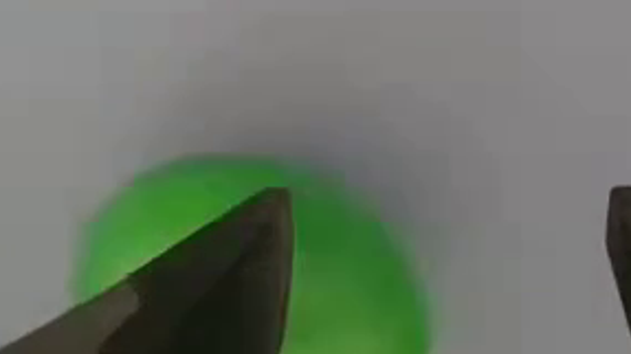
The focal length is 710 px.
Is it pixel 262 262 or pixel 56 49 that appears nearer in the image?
pixel 262 262

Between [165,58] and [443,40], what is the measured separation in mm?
76

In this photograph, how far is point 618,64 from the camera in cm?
18.3

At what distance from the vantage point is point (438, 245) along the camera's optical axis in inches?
8.02

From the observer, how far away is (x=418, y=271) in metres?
0.207

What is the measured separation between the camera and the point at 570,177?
7.61 inches

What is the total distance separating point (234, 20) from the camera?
193mm

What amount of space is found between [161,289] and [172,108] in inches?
5.22

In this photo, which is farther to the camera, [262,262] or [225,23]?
[225,23]

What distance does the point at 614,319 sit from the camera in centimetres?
20.4

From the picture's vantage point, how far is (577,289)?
0.202 metres

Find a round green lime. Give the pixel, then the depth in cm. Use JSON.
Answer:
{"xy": [315, 300], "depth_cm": 16.4}

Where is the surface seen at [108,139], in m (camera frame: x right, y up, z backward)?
(-0.057, 0.011, -0.206)

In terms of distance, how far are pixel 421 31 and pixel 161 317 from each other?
0.136 m

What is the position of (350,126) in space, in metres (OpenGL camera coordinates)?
(0.010, 0.014, -0.197)

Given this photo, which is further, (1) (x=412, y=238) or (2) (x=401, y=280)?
(1) (x=412, y=238)

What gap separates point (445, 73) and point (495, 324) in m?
0.075

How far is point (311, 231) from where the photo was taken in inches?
6.77
